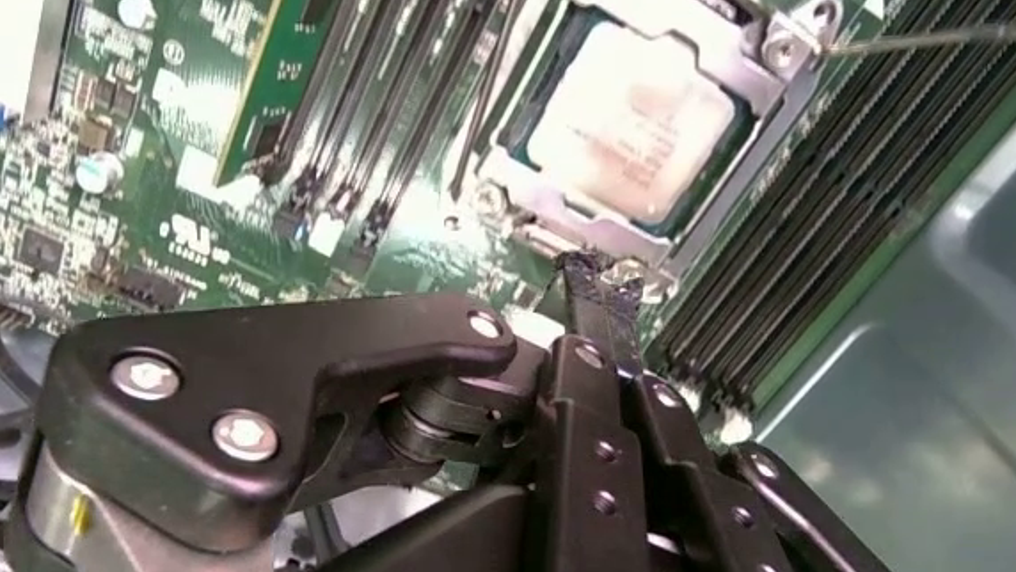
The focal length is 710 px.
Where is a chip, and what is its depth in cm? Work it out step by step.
Location: (629, 127)
Opposite edges: (582, 205), (683, 42)
Size in the image = √((683 − 582)² + (205 − 42)²) = 192 px
Physical size ≈ 4.7 cm
Depth = focal length × physical size / size in the image = 710 × 4.7 / 192 = 17.4 cm
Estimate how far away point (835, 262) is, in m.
0.205
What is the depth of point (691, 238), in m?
0.202
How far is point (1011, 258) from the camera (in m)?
0.175
